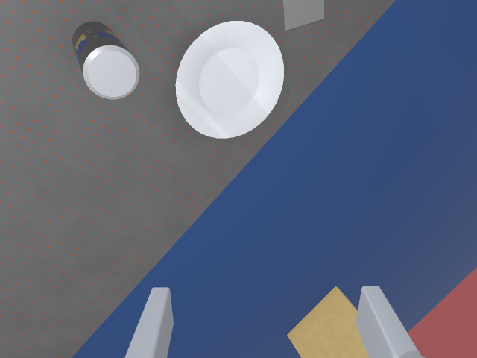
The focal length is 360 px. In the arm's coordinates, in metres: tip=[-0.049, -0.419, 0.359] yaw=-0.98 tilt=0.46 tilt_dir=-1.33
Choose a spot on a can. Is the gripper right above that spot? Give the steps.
Can: pixel (104, 61)
Where the gripper would land: (118, 71)
Gap right in the picture ~ -0.011 m
Gap up in the picture ~ 0.011 m
Picture right, in the arm's axes = (cos(yaw), sin(yaw)) = (cos(-0.98), sin(-0.98)) = (0.557, -0.830)
Picture up, in the arm's axes = (-sin(yaw), cos(yaw)) = (0.830, 0.557)
Move = gap right * picture right + gap up * picture up = -0.011 * (0.557, -0.830) + 0.011 * (0.830, 0.557) = (0.003, 0.015) m
Goal = tip + move = (-0.049, -0.419) + (0.003, 0.015) = (-0.046, -0.404) m
Length of the move = sqrt(0.003**2 + 0.015**2) = 0.015 m
Lined up (within 0.02 m)? 0.015 < 0.02, so yes
